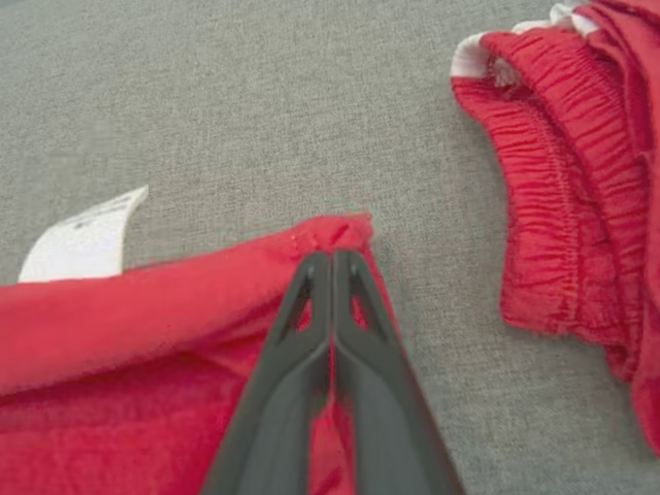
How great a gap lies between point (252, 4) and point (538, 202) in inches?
7.22

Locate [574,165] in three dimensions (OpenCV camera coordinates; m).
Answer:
(0.071, -0.024, 0.150)

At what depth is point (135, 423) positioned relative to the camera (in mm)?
152

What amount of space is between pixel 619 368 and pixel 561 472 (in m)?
0.03

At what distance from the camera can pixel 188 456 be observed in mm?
148

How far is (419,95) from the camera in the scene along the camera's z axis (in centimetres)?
20.4

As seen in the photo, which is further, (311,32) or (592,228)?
(311,32)

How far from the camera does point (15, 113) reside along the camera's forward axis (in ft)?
0.82

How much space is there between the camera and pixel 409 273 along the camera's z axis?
174 millimetres

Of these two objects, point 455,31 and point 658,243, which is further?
point 455,31

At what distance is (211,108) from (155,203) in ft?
0.17

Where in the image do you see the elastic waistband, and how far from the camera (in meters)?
(561, 195), 0.146 meters

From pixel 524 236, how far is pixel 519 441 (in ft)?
0.20

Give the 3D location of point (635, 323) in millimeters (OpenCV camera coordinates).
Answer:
(77, 19, 132)

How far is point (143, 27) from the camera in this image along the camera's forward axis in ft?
0.85

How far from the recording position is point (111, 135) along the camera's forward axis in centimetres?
22.7

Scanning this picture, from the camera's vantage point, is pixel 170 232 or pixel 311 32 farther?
pixel 311 32

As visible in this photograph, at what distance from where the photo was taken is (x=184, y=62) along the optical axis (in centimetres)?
23.9
